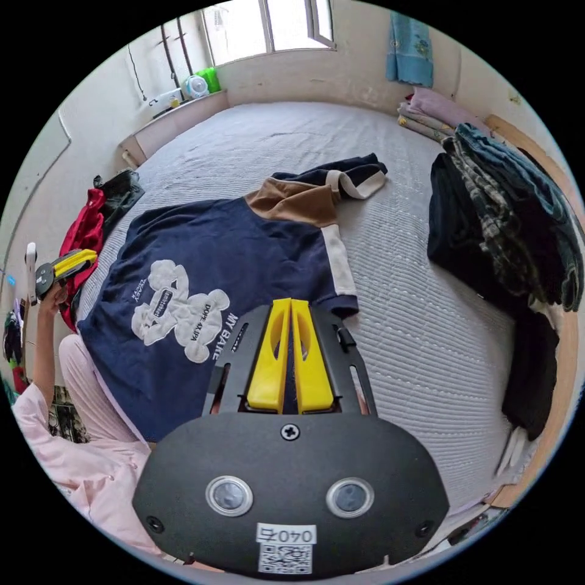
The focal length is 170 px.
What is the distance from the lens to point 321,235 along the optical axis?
0.829ft

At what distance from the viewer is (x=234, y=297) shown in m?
0.226

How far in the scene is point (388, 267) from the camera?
0.767ft

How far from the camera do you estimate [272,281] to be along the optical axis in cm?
23.2

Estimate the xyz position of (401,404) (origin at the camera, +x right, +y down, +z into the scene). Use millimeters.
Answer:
(139, 133, 163)

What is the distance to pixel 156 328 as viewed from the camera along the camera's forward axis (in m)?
0.212

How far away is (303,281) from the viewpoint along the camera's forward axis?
8.97 inches

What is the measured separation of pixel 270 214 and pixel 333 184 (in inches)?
4.91

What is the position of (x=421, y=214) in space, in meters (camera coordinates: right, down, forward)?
(0.278, -0.181, 0.272)

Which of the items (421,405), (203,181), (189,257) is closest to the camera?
(421,405)

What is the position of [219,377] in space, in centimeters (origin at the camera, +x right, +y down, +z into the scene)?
(-3.2, 3.4, 6.5)

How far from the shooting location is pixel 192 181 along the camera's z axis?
0.383m

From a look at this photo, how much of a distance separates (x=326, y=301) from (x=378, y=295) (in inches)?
2.99

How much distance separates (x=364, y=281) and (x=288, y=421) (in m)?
0.220

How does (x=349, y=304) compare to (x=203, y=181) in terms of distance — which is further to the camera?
(x=203, y=181)

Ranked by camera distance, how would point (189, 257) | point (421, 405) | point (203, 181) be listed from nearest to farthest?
point (421, 405) < point (189, 257) < point (203, 181)

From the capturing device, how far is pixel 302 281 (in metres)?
0.228

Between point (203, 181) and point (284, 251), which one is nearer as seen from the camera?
point (284, 251)

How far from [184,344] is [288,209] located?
26.8 centimetres

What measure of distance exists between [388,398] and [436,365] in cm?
8.7

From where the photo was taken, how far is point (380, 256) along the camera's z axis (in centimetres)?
24.1

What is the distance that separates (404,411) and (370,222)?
0.988ft
